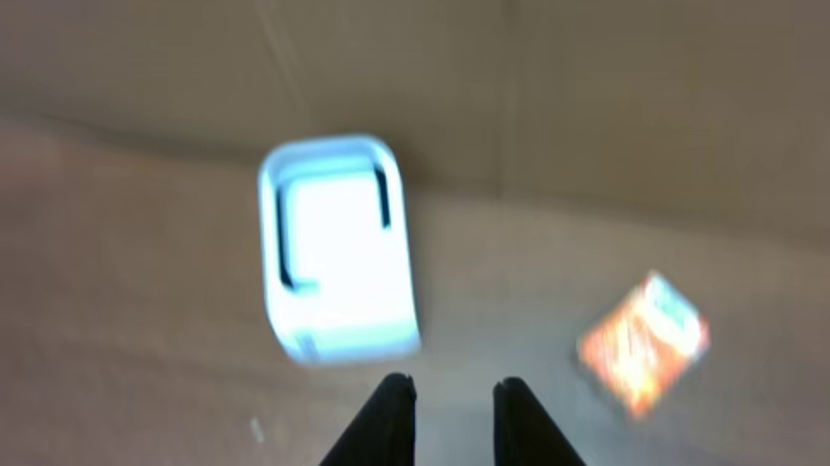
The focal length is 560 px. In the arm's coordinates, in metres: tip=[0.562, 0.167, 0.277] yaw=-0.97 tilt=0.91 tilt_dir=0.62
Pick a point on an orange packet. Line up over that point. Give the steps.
Orange packet: at (645, 345)
Going straight down, the gripper lands at: (470, 464)
Offset right in the image ~ 0.119 m
Offset up in the image ~ 0.074 m
Image right, in the arm's axes = (cos(yaw), sin(yaw)) = (cos(-0.97), sin(-0.97)) = (0.565, -0.825)
Image up, in the arm's axes = (-sin(yaw), cos(yaw)) = (0.825, 0.565)
Move = offset right * image right + offset up * image up = 0.119 * (0.565, -0.825) + 0.074 * (0.825, 0.565) = (0.128, -0.056) m
New position = tip + move = (0.562, 0.167) + (0.128, -0.056) = (0.690, 0.111) m
Distance to move = sqrt(0.128**2 + (-0.056)**2) = 0.140 m
Lined up before the move (within 0.02 m)? 0.140 >= 0.02, so no
